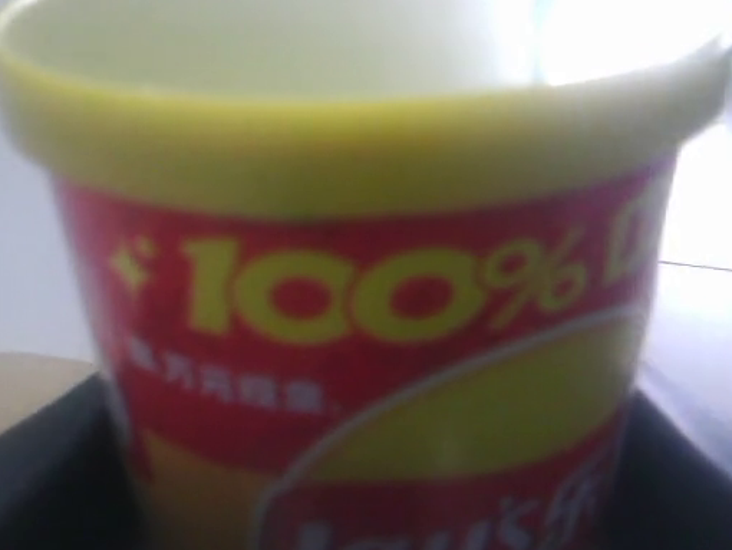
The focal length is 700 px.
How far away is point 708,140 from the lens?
953 millimetres

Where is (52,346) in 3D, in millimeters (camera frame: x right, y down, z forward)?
(-225, 51, 522)

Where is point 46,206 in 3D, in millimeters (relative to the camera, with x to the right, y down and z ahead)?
(-223, -49, 500)

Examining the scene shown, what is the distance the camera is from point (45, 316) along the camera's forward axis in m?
0.52

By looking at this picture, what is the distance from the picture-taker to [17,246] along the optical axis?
0.49m

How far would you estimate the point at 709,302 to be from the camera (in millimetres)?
655

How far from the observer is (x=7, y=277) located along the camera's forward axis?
0.48 metres

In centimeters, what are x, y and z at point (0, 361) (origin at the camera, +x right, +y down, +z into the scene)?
(-23.7, 5.5, 47.3)

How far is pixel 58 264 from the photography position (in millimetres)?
518

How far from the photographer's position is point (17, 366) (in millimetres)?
468

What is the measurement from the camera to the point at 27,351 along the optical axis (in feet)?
1.66

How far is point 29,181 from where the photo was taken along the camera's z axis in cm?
48.5
